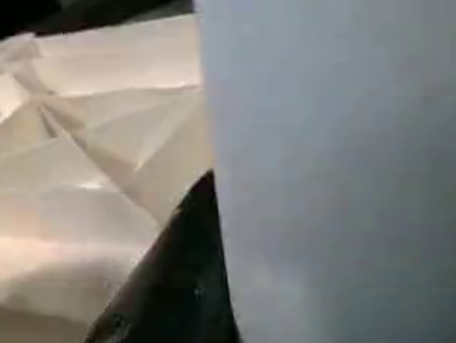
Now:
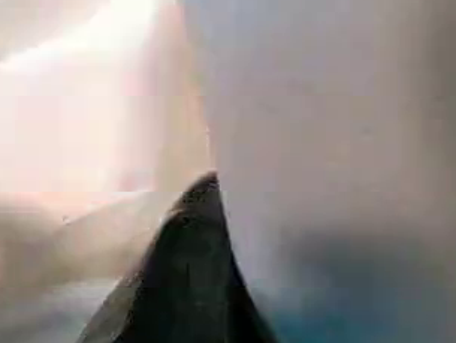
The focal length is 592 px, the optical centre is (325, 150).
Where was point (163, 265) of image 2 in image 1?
on the gripper
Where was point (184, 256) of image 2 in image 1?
on the gripper
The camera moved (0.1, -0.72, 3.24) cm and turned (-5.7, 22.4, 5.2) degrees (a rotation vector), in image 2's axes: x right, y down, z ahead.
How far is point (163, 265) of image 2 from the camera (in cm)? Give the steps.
In image 1: it moves with the camera, so can't triangulate
Depth by eye ≈ 7.0 cm
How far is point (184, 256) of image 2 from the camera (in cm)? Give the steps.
In image 1: it moves with the camera, so can't triangulate
Depth by eye ≈ 7.2 cm
